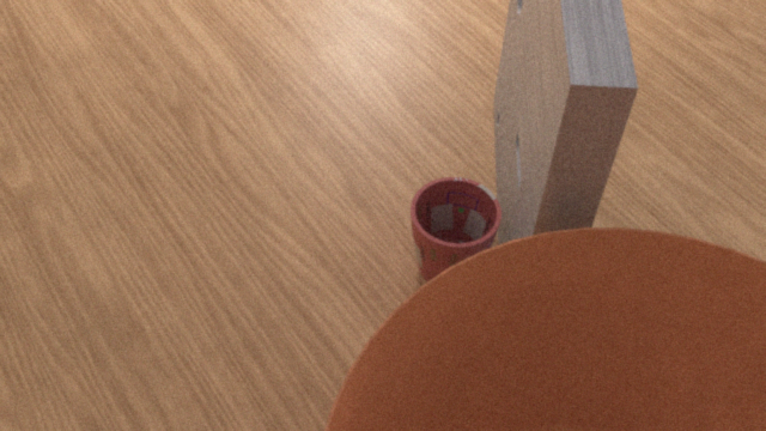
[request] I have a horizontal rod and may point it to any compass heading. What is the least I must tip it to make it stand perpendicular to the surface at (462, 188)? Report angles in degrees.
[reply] 5°
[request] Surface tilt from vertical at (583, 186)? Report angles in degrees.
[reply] 0°
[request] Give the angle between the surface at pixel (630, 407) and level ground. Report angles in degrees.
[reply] 64°
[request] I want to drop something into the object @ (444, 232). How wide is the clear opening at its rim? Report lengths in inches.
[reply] 2 inches
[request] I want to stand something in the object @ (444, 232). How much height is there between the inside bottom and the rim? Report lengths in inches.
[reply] 2 inches
